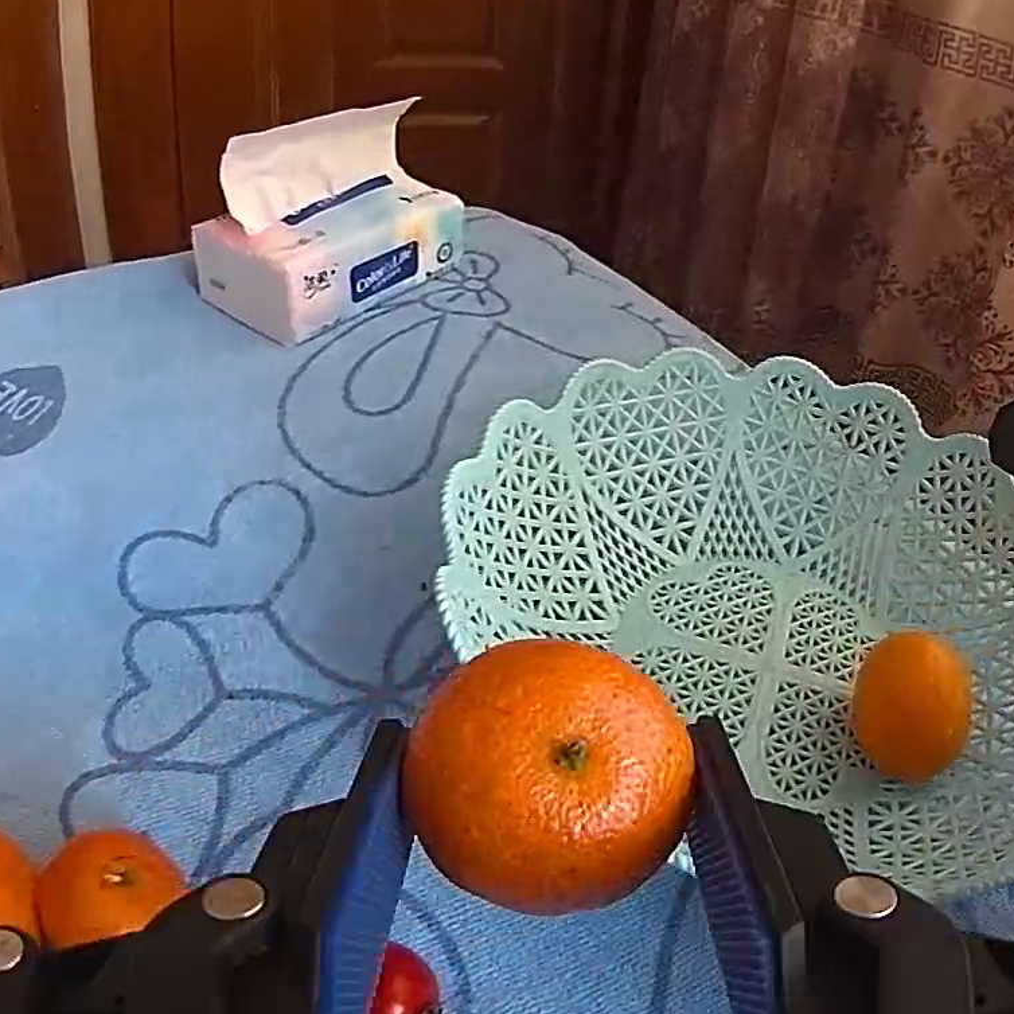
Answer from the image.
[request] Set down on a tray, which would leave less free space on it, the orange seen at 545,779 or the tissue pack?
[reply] the tissue pack
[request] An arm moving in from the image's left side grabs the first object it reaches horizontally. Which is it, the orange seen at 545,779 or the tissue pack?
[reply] the tissue pack
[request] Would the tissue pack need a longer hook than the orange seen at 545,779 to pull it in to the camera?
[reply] yes
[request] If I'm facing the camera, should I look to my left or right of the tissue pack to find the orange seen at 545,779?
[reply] left
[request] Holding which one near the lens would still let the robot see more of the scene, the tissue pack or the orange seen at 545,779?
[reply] the orange
